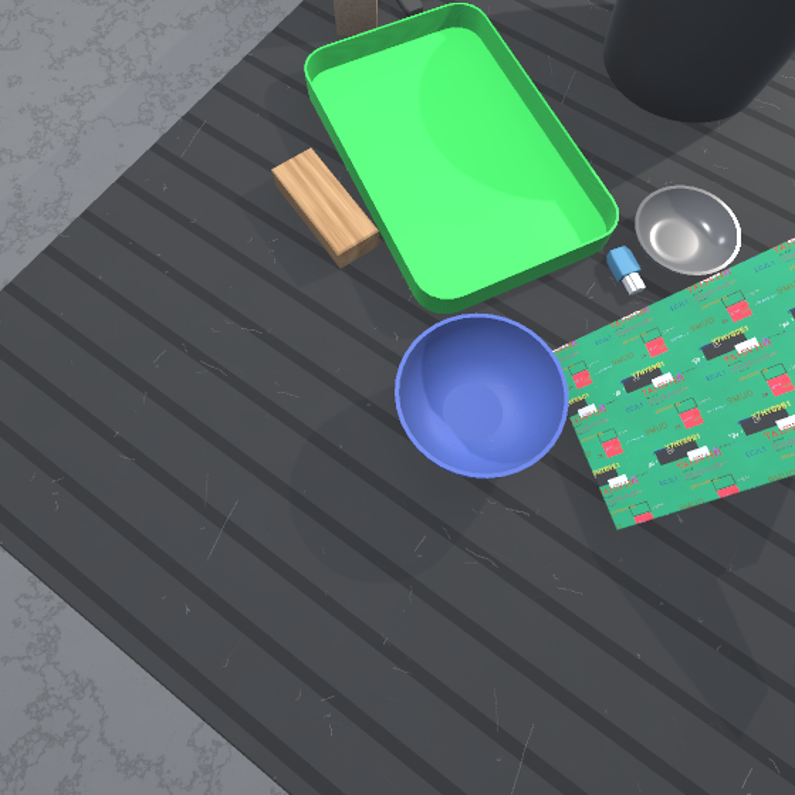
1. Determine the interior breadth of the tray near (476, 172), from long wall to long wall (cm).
Roughly 18.2 cm
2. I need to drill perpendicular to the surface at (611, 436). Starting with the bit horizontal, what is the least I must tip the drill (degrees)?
Roughly 59°
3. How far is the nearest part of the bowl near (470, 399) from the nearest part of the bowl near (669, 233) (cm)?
Roughly 13.9 cm
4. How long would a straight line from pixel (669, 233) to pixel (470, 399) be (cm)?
Roughly 23.6 cm
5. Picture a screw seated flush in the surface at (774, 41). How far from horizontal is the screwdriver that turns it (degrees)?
Roughly 2°
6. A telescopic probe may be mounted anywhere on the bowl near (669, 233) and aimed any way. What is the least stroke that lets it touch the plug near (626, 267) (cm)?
Roughly 0.8 cm
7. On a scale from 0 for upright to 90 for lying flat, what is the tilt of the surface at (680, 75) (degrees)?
Roughly 4°
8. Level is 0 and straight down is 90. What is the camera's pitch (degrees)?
Roughly 72°
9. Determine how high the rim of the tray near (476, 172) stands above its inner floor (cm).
Roughly 2.4 cm
